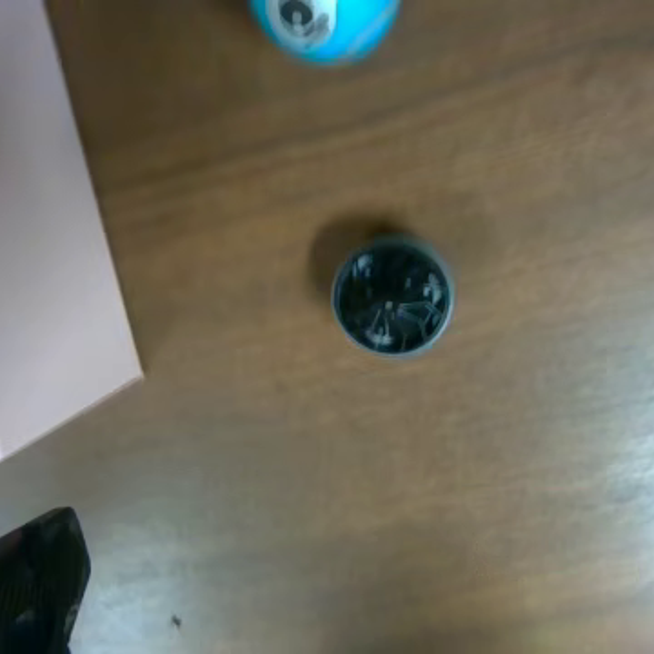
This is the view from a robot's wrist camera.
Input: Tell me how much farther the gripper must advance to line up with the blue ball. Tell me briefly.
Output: Roughly 16 centimetres.
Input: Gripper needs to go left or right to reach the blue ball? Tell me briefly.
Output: Easy: left.
